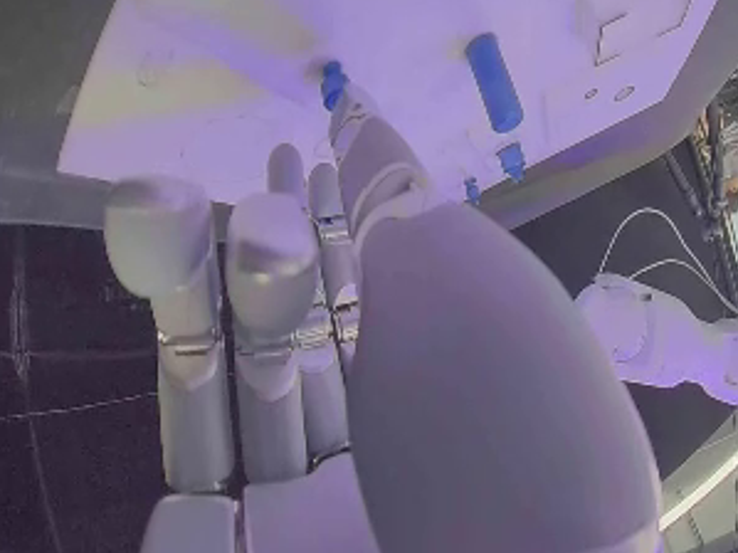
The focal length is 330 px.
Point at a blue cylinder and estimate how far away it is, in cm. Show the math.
Location: (487, 60)
Edge pixels: (479, 38), (510, 129)
Span in pixels = √((510 − 479)² + (129 − 38)²) = 96 px
Real span ≈ 4.1 cm
Distance from the camera = focal length × real span / span in pixels = 330 × 4.1 / 96 = 14.1 cm
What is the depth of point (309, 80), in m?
0.157
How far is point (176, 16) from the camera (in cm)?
9.7
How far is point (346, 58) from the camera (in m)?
0.153
